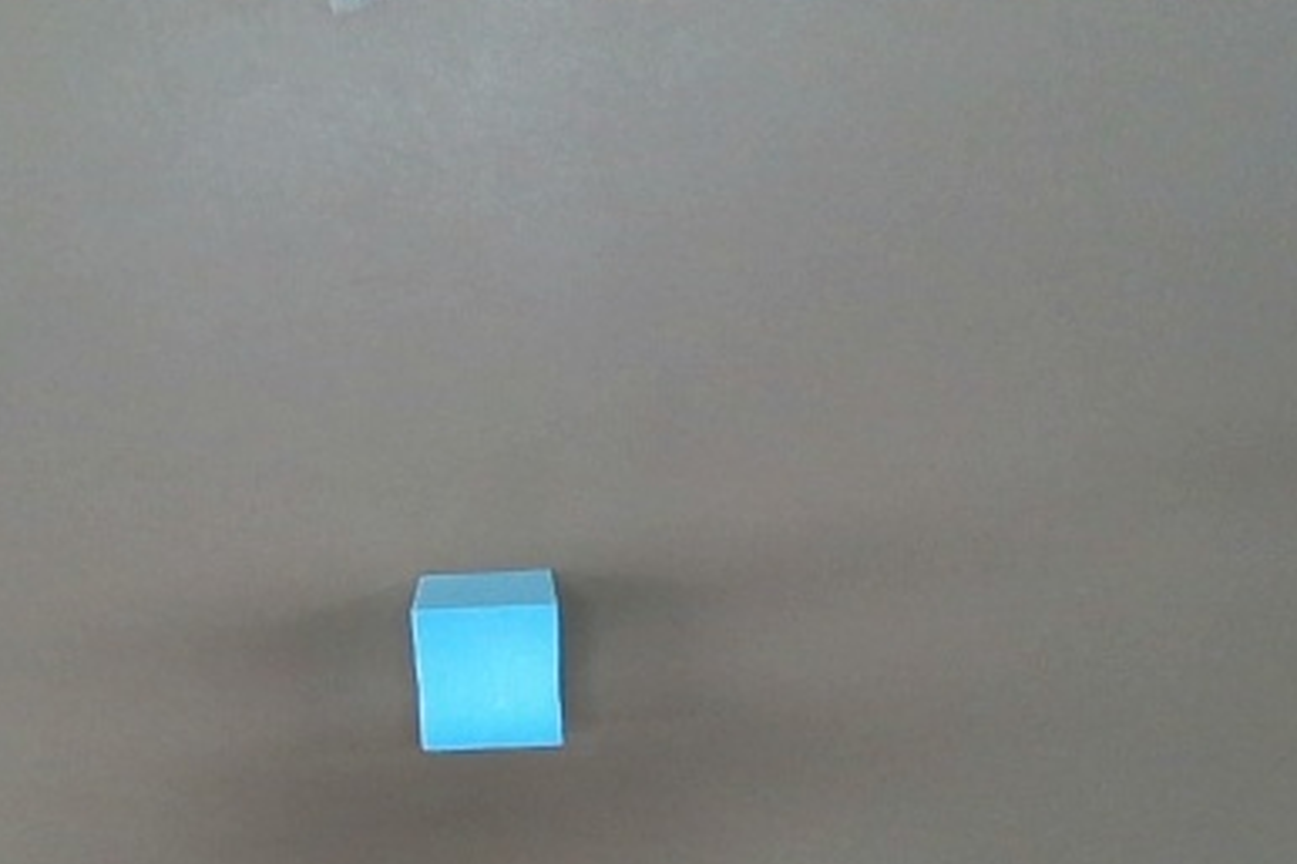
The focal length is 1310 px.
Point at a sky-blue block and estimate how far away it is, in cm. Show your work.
Position in the image: (482, 626)
Opposite edges: (414, 663), (559, 657)
Apparent size = sqrt((559 - 414)^2 + (663 - 657)^2) = 145 px
True size ≈ 5.8 cm
Depth = focal length * true size / apparent size = 1310 * 5.8 / 145 = 52.4 cm
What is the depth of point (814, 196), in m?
0.543
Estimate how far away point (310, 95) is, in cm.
53.8
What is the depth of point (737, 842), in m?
0.609
